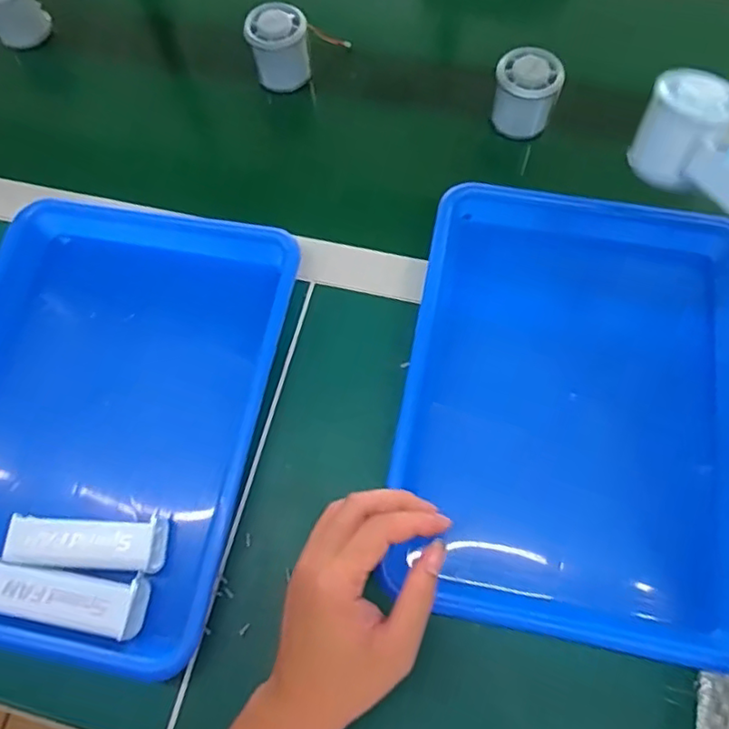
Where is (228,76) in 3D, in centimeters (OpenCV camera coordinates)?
(-22.7, -48.0, 98.5)

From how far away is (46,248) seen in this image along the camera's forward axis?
0.526m

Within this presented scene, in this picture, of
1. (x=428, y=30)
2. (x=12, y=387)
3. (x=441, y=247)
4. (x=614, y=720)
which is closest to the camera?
(x=614, y=720)

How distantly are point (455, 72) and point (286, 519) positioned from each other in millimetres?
967

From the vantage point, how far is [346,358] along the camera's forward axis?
0.488 metres

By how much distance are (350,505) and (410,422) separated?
9.1 centimetres

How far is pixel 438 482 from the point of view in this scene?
483 millimetres

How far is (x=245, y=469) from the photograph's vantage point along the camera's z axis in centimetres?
43.2

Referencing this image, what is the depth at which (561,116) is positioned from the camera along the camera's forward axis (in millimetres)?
1248

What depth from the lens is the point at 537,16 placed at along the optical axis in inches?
42.18

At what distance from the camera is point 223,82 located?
988 millimetres

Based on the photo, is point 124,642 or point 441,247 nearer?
point 124,642

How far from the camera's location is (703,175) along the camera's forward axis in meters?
0.386

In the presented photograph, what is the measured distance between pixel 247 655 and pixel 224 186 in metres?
0.890

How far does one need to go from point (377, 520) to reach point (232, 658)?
0.511 feet

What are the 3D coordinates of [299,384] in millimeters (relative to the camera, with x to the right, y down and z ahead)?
(-51, 16, 477)

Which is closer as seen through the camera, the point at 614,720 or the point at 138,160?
the point at 614,720

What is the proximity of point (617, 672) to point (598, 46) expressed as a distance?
1.179 metres

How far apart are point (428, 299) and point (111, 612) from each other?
311 millimetres

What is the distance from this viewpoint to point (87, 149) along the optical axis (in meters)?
0.912

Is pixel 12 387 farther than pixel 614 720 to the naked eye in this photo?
Yes

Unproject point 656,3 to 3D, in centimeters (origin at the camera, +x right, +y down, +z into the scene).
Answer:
(56.7, -70.3, 112.5)

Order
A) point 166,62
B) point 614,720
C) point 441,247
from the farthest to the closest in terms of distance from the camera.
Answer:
point 166,62, point 441,247, point 614,720
